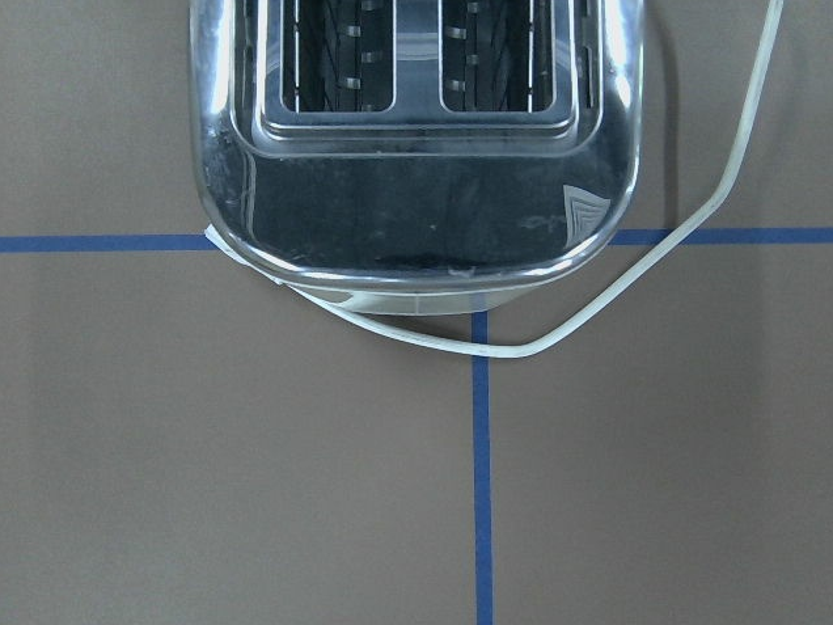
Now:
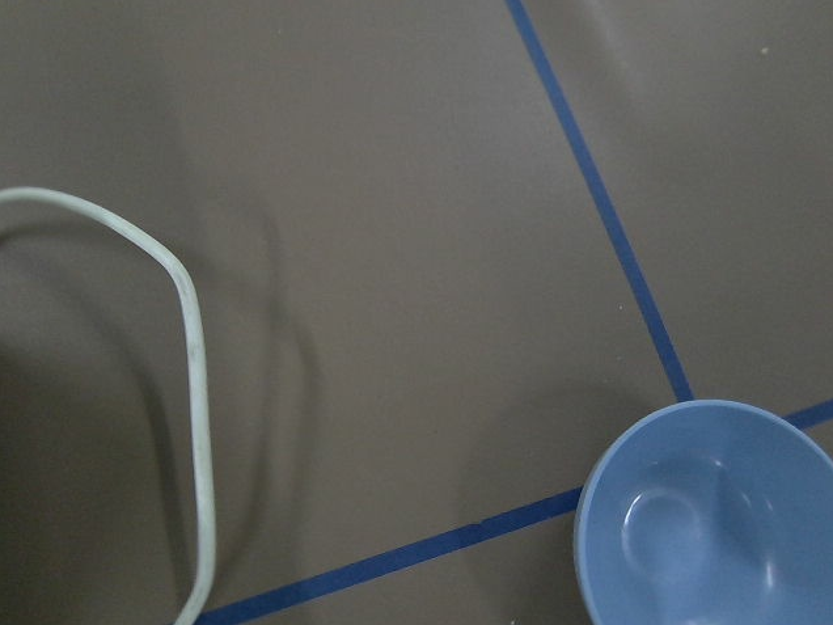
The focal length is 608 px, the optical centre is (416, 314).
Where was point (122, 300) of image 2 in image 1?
out of view
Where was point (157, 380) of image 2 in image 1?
[677, 44]
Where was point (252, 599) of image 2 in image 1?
[719, 228]
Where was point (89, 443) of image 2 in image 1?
hidden
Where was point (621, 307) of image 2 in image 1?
out of view
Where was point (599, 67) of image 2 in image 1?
out of view
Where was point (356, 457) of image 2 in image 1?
[821, 149]
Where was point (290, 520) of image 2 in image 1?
[759, 180]
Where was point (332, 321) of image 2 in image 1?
[825, 35]
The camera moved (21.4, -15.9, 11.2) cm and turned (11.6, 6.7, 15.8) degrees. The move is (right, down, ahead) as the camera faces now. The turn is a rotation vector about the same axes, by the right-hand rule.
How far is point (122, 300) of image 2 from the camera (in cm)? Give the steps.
Match in image 1: out of view, so can't triangulate
Depth by eye ≈ 33.3 cm
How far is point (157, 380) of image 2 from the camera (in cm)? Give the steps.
Match in image 1: (677, 44)
Lens distortion: small
Corrected for the turn = (677, 44) rotated by (-11.6, -6.7, -15.8) degrees = (524, 142)
Parallax in x = 524 - 157 = 367 px
Pixels from centre = 524 - 416 = 108 px
Depth = (focal length · move right - pixels from centre · move ahead) / parallax = (608 · 21.4 - 108 · 11.2) / 367 = (13011.2 - 1209.6) / 367 = 11801.6 / 367 = 32.2 cm
